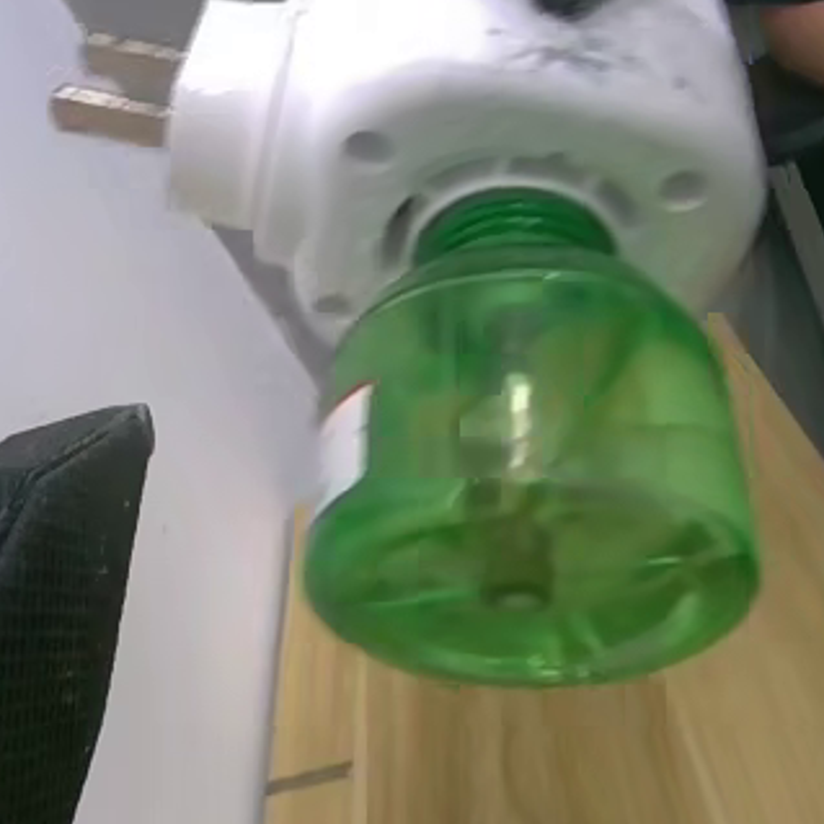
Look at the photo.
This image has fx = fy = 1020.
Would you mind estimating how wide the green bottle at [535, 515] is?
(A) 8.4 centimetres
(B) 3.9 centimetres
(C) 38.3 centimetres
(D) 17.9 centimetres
B
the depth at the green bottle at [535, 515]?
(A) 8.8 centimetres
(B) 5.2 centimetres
A
